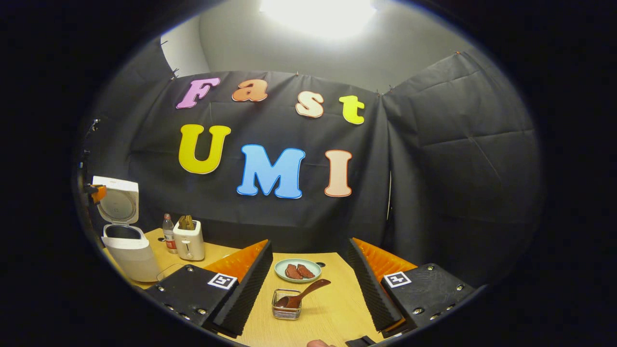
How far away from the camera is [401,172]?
2.806 ft

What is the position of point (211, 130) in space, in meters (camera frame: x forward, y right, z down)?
(0.720, -0.559, -0.295)

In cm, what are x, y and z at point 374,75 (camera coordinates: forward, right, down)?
(134.5, 76.7, -134.2)

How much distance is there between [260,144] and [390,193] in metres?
0.87

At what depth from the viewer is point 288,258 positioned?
689mm

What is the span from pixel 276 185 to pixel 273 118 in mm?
457

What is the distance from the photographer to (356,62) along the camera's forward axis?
4.334 feet

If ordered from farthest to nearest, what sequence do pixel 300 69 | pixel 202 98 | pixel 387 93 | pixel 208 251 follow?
pixel 300 69 → pixel 387 93 → pixel 202 98 → pixel 208 251

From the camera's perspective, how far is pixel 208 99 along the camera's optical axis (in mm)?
733

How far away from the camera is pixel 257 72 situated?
87.3 cm

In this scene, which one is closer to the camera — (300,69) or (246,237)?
(246,237)

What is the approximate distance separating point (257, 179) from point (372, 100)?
3.797 ft

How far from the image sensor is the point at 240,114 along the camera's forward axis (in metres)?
0.79

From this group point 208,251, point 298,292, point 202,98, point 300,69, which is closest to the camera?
point 298,292

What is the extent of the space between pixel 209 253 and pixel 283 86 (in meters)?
1.26

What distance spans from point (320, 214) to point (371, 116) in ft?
2.94

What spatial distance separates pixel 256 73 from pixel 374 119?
0.99 metres

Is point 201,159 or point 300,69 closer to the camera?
point 201,159

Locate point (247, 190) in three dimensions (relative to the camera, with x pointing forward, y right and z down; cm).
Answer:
(78.0, -33.7, 8.6)

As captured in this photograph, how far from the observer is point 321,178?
880mm

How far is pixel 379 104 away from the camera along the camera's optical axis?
43.18 inches

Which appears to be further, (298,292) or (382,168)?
(382,168)

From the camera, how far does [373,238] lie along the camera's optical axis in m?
0.86
